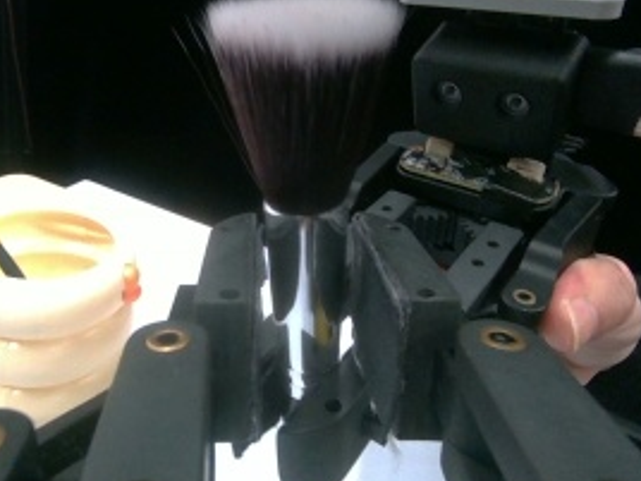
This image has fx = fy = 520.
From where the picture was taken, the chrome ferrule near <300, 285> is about 9.6 centimetres away.
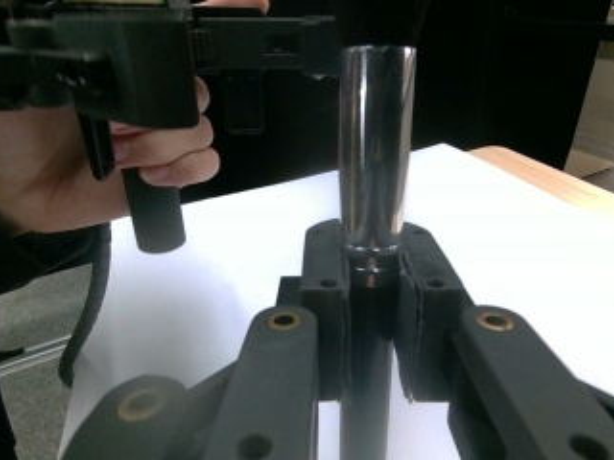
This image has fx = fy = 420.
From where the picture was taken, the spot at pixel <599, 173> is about 183.7 centimetres away.
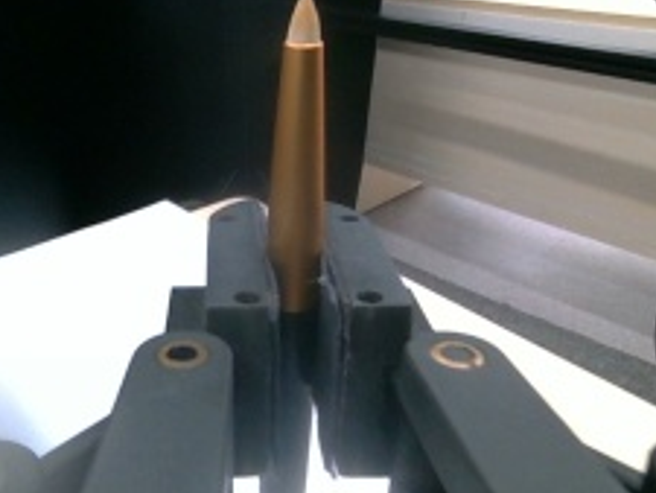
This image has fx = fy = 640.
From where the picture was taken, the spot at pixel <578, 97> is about 142.8 centimetres away.
